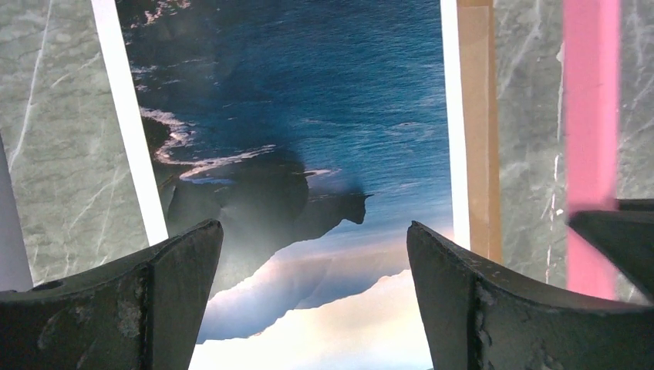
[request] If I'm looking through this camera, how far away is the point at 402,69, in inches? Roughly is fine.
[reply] roughly 12 in
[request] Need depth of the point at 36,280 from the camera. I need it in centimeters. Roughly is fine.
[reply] roughly 28 cm
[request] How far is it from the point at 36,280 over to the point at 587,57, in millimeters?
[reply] roughly 440 mm
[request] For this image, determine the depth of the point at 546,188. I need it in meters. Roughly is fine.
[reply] roughly 0.35 m
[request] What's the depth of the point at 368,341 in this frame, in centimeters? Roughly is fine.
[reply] roughly 34 cm
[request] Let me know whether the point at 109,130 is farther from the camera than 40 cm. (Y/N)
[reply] N
